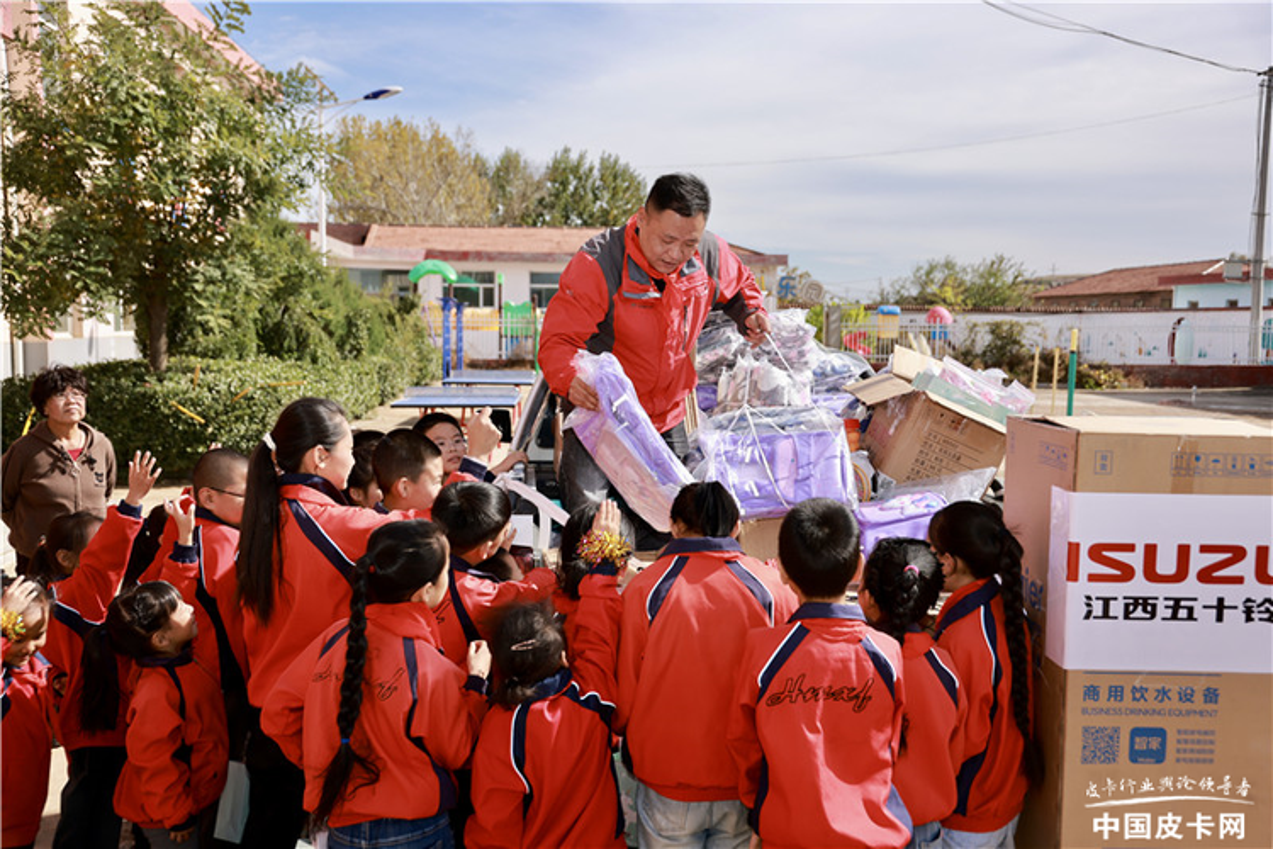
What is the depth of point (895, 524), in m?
3.53
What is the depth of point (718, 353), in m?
4.64
